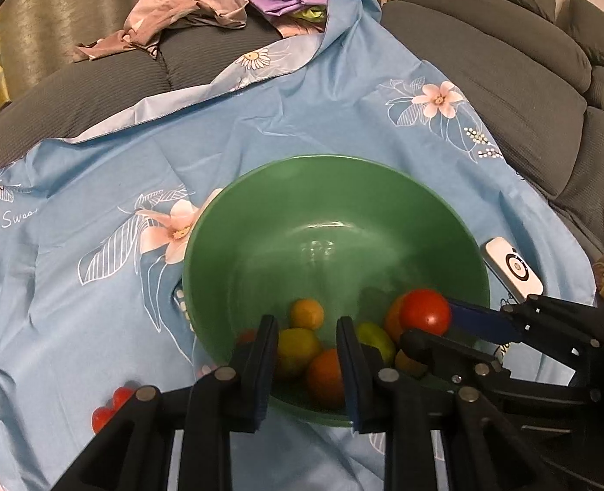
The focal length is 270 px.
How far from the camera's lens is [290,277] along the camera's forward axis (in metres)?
0.23

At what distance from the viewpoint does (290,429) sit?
13.3 cm

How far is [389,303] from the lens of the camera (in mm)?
219

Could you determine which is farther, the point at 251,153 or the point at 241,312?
the point at 251,153

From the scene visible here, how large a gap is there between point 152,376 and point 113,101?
18.44 inches

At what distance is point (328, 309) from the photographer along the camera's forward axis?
0.21 metres

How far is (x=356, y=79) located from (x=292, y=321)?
564 millimetres

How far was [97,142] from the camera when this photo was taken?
343 millimetres

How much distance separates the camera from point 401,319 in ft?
0.44

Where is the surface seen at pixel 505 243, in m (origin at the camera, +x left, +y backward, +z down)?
(-0.260, -0.269, -0.005)

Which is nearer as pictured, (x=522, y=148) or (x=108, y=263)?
(x=108, y=263)

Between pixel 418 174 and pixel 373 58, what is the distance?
0.37m

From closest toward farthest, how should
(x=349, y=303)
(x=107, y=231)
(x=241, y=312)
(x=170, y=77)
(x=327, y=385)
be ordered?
(x=327, y=385), (x=241, y=312), (x=349, y=303), (x=107, y=231), (x=170, y=77)

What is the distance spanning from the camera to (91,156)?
1.143 ft

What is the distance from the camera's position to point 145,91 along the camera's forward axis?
0.38m

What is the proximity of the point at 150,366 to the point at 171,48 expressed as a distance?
0.55 m

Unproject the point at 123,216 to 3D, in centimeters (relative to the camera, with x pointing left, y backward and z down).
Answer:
(22.2, -27.4, -3.8)

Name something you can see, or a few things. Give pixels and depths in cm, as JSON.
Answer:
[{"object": "green bowl", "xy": [335, 216], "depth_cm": 25.8}, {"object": "red tomato", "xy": [424, 312], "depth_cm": 12.6}]
